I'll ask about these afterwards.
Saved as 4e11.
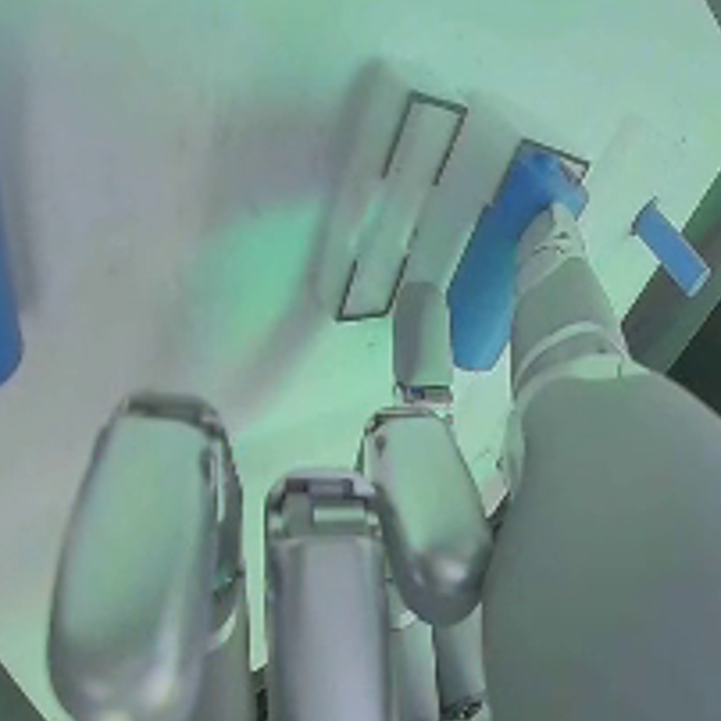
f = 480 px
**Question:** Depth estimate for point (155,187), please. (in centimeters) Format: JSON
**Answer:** {"estimate_cm": 9.8}

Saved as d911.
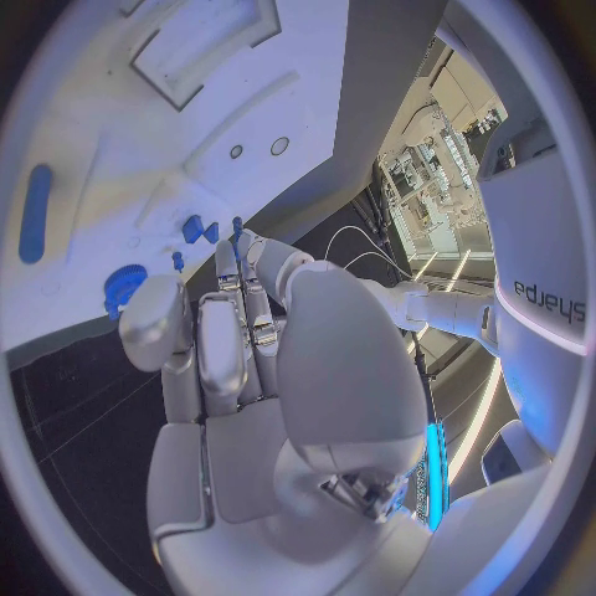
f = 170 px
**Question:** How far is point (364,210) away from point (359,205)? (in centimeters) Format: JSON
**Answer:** {"estimate_cm": 3.0}

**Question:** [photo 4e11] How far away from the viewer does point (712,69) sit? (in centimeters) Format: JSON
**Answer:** {"estimate_cm": 17.2}

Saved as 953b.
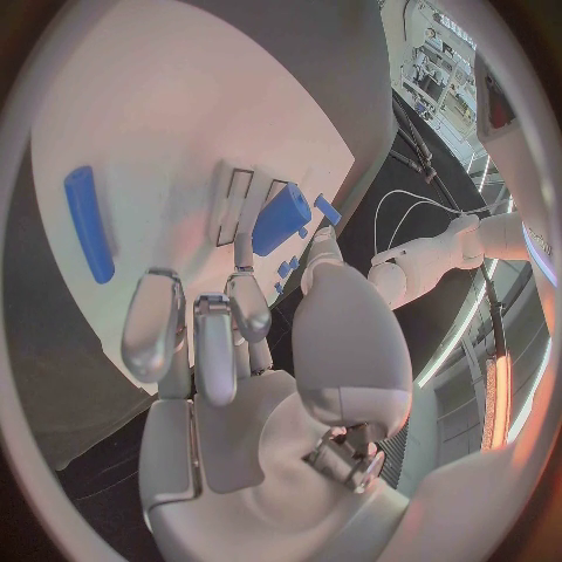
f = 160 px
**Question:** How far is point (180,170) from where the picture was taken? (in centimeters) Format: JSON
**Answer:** {"estimate_cm": 7.5}

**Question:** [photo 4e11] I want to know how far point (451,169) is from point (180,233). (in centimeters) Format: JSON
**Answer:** {"estimate_cm": 6.8}

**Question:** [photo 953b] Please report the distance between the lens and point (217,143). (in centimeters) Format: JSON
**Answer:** {"estimate_cm": 8.1}

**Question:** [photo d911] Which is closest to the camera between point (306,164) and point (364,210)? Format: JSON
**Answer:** {"estimate": "point (306,164)"}

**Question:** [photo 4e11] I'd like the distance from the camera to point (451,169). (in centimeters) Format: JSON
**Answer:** {"estimate_cm": 12.4}

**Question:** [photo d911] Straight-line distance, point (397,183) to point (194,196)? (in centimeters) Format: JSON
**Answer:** {"estimate_cm": 377.3}

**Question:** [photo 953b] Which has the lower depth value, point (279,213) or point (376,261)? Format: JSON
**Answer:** {"estimate": "point (279,213)"}

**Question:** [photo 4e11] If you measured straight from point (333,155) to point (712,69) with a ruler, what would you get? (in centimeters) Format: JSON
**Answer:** {"estimate_cm": 18.9}

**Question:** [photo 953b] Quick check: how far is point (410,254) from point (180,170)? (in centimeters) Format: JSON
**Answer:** {"estimate_cm": 41.5}

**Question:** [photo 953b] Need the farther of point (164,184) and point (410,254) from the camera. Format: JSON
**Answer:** {"estimate": "point (410,254)"}

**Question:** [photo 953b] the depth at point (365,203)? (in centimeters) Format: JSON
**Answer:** {"estimate_cm": 59.3}

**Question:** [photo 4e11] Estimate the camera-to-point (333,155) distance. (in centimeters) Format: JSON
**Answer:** {"estimate_cm": 11.6}

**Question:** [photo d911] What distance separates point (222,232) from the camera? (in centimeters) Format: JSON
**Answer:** {"estimate_cm": 24.6}

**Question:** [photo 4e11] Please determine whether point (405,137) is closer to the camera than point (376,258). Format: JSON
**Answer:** {"estimate": true}

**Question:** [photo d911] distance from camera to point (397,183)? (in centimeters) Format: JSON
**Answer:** {"estimate_cm": 265.4}

